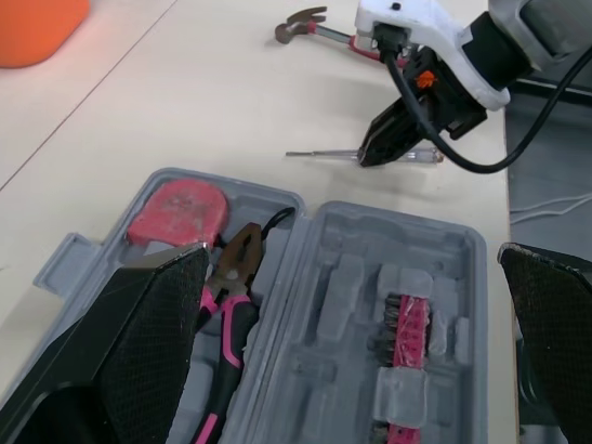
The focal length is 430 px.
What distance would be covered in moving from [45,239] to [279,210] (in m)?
0.167

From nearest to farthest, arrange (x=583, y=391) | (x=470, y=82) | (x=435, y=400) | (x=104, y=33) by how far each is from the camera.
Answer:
(x=583, y=391) < (x=435, y=400) < (x=470, y=82) < (x=104, y=33)

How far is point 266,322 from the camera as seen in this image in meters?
0.253

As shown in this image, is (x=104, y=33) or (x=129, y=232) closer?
(x=129, y=232)

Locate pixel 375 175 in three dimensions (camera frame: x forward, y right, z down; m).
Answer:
(0.346, 0.064, -0.038)

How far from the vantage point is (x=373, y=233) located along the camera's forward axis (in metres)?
0.299

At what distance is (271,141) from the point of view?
0.370 metres

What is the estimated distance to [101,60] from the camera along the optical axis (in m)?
0.454

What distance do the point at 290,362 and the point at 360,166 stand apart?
0.576 ft

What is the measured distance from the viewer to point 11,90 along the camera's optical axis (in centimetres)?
42.3

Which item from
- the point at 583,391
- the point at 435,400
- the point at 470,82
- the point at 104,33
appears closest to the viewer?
the point at 583,391

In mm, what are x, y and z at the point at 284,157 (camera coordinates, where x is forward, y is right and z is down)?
(358, -9, -54)

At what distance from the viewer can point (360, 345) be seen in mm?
252

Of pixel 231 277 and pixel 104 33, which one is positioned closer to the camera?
pixel 231 277

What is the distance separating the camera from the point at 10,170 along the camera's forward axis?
0.357 m

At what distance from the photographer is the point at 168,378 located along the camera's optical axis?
0.254 ft

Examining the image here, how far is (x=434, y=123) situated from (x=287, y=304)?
16.4 centimetres

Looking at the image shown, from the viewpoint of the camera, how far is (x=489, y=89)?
271mm

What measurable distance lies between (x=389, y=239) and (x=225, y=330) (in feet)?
0.412

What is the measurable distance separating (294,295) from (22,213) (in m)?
0.219

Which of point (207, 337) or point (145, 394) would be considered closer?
point (145, 394)

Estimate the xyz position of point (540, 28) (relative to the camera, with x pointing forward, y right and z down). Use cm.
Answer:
(23.9, 14.1, -11.2)

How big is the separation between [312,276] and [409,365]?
7.9 cm
